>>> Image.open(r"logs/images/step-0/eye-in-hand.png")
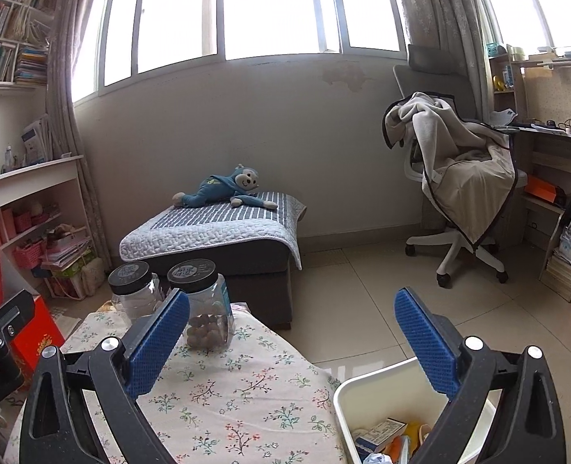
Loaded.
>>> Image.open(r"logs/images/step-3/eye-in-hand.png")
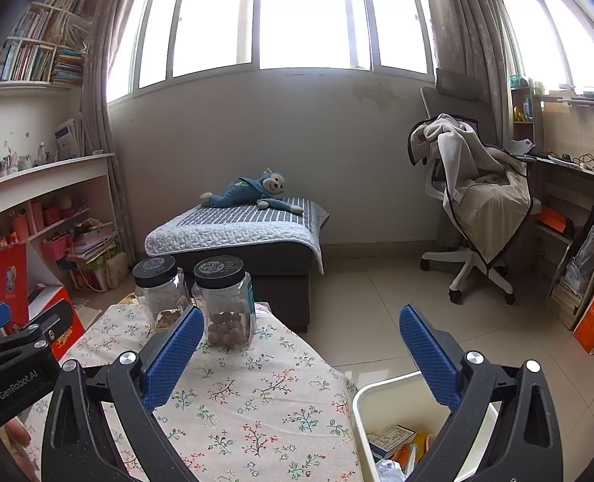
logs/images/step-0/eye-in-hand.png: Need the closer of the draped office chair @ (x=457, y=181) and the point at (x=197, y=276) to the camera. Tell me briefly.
Looks like the point at (x=197, y=276).
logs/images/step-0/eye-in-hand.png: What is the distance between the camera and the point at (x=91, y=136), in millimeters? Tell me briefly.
Depth: 1070mm.
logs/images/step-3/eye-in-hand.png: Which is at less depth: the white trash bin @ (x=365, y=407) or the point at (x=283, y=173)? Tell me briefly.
The white trash bin @ (x=365, y=407) is closer.
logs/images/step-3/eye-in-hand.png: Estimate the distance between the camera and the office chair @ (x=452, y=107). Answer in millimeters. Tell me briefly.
I'd estimate 944mm.
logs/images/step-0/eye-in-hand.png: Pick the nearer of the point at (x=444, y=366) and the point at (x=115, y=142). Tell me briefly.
The nearer one is the point at (x=444, y=366).
